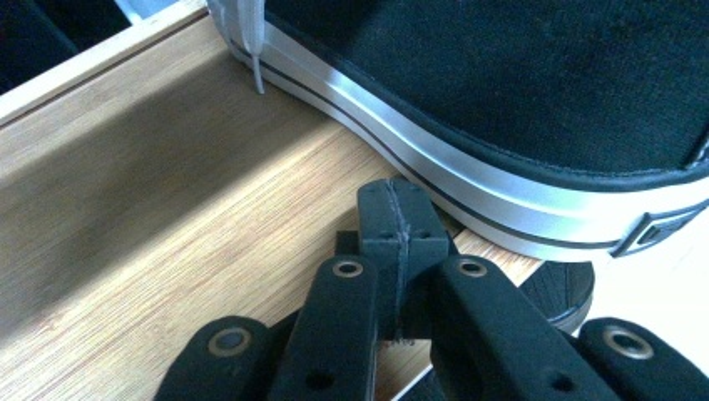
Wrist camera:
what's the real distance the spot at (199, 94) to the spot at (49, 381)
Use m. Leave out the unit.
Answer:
0.121
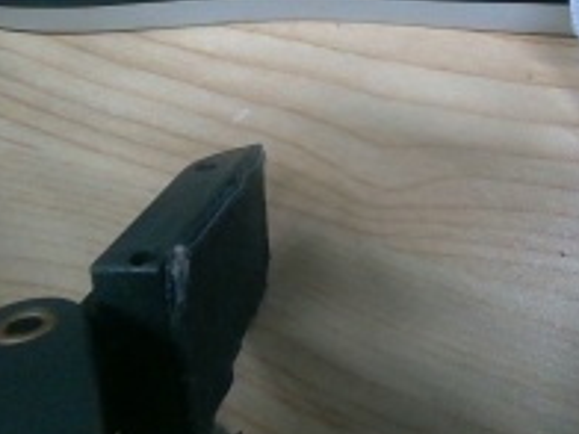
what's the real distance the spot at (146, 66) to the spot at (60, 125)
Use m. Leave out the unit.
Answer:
0.020
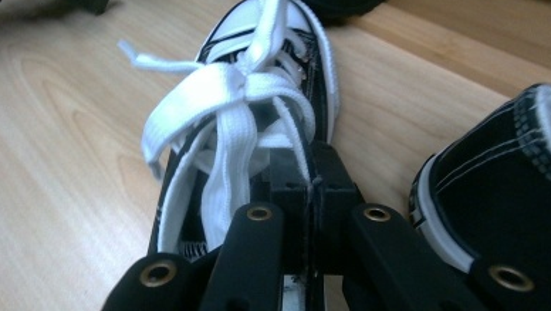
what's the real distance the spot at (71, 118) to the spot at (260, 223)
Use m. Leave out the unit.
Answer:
0.208
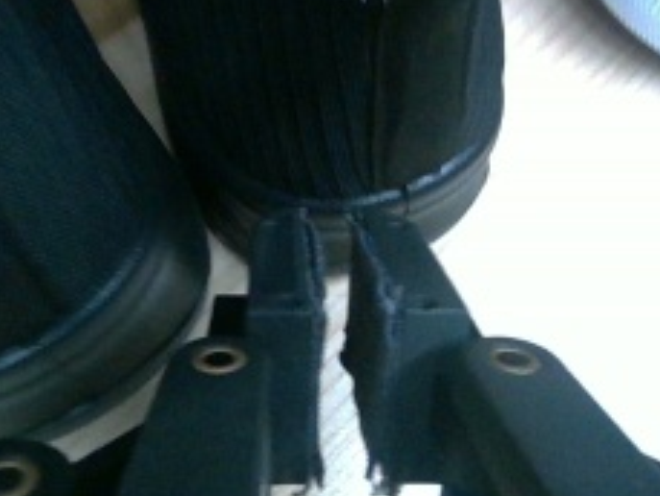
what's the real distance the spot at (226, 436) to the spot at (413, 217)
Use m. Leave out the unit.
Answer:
0.100
